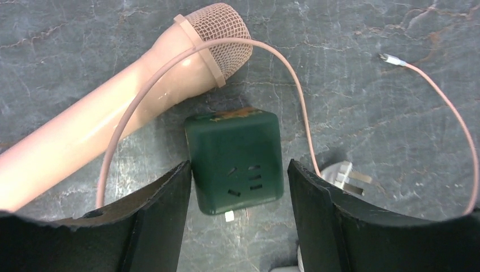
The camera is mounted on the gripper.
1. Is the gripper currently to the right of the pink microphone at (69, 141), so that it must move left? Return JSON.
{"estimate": true}
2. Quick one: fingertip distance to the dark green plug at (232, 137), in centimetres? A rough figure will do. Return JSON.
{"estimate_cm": 2}
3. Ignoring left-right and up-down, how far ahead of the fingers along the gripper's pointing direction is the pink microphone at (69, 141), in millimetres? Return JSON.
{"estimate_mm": 7}
